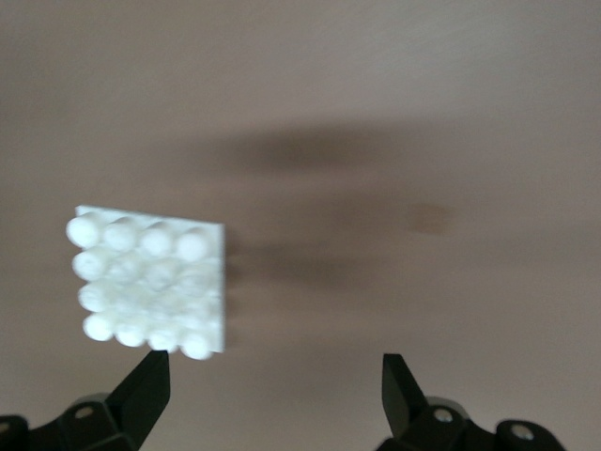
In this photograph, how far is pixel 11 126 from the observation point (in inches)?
11.70

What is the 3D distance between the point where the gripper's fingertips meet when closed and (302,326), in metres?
0.16

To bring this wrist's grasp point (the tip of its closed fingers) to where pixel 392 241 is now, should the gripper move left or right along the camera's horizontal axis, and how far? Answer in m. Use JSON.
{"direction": "right", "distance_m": 0.079}

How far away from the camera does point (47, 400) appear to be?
410mm

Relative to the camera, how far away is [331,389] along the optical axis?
0.34 meters

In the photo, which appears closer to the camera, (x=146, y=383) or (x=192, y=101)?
(x=146, y=383)

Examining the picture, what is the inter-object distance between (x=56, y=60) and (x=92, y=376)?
1.019ft

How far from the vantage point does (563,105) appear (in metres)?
0.23

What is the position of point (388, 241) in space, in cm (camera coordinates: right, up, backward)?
(6.5, -1.1, -27.8)

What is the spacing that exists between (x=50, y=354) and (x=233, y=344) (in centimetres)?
21.3

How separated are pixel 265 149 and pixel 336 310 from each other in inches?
5.68

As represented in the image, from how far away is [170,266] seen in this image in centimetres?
28.8

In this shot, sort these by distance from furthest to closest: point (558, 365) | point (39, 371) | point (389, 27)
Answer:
point (39, 371), point (558, 365), point (389, 27)

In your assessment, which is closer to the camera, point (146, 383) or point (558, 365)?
point (146, 383)

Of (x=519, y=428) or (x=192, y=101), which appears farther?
(x=192, y=101)

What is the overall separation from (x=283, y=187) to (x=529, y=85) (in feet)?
0.57

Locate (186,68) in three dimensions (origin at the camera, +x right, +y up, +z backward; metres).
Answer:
(-0.083, 0.113, -0.258)

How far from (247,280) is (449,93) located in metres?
0.21

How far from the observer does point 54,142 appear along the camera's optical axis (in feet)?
0.97

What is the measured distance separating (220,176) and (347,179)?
9.9 centimetres

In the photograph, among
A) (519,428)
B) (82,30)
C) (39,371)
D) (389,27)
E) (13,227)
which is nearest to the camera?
(519,428)

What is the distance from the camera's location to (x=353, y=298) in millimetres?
300

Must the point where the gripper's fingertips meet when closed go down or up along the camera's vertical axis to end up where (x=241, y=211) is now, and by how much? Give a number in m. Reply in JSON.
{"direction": "up", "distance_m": 0.072}

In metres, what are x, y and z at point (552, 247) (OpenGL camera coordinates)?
(0.179, -0.015, -0.258)

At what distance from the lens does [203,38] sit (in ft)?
0.81

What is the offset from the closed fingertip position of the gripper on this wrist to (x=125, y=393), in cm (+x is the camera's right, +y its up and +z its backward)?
(-4.6, 0.6, 4.8)

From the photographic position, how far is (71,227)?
0.29 meters
